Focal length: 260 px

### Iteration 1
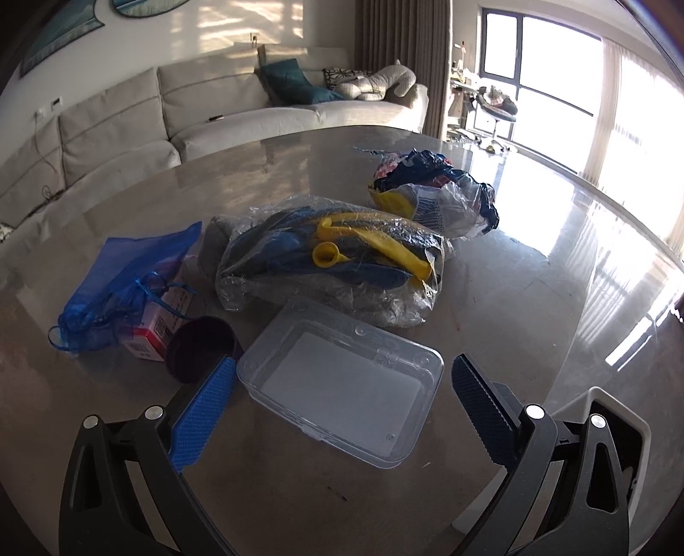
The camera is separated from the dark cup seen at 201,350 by 14.1 cm.
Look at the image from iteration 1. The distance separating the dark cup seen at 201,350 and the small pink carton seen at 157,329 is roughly 3.1 cm.

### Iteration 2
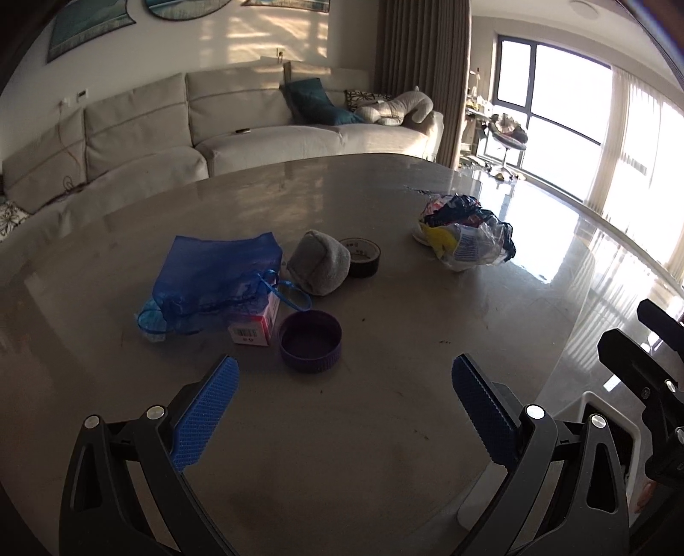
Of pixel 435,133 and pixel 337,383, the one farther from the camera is pixel 435,133.
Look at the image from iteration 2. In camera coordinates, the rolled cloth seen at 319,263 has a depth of 22.0 cm.
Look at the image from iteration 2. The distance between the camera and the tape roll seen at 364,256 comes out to 27.4 cm.
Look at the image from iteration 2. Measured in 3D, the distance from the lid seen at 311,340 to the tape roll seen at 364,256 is 11.7 cm.
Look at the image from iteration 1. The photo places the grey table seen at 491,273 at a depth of 20.2 cm.
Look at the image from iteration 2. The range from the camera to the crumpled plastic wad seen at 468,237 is 23.1 cm.
